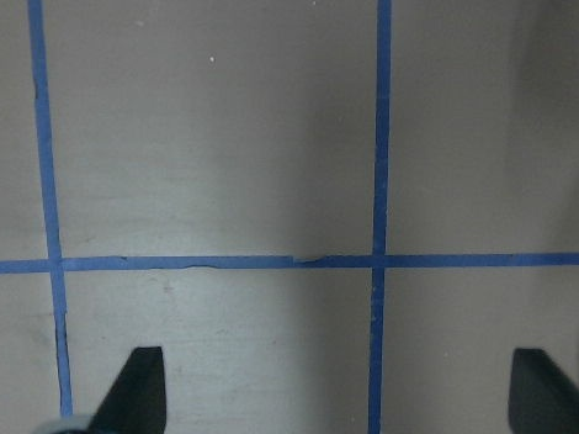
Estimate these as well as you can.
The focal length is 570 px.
- What depth does the camera see the point at (x=277, y=143) at?
- 41.1 cm.
- If I'm looking through this camera, how far away is the point at (x=466, y=73)?
- 40.9 cm.
- Looking at this photo, what's the depth of the point at (x=8, y=364)?
- 42.7 cm.
- Depth reading at the point at (x=112, y=68)?
- 40.2 cm.
